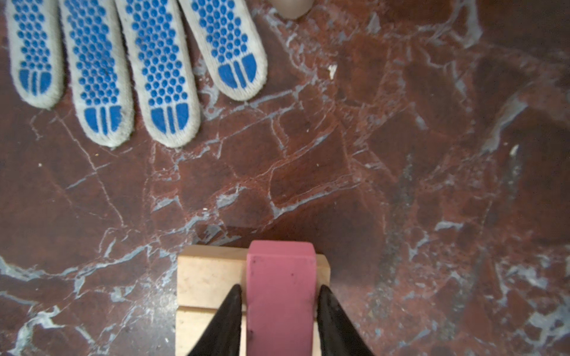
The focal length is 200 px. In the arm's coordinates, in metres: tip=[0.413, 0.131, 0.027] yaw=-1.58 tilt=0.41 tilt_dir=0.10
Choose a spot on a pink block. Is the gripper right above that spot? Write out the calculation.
Pink block: at (280, 293)
Spot straight below the gripper: (275, 294)
Gap right in the picture ~ 0.002 m
Gap up in the picture ~ 0.007 m
Picture right, in the arm's axes = (cos(yaw), sin(yaw)) = (cos(-1.58), sin(-1.58)) = (-0.009, -1.000)
Picture up, in the arm's axes = (-sin(yaw), cos(yaw)) = (1.000, -0.009)
Move = gap right * picture right + gap up * picture up = 0.002 * (-0.009, -1.000) + 0.007 * (1.000, -0.009) = (0.007, -0.002) m
Goal = tip + move = (0.413, 0.131) + (0.007, -0.002) = (0.420, 0.129) m
Distance to move = sqrt(0.007**2 + (-0.002)**2) = 0.007 m
Lined up (within 0.02 m)? 0.007 < 0.02, so yes
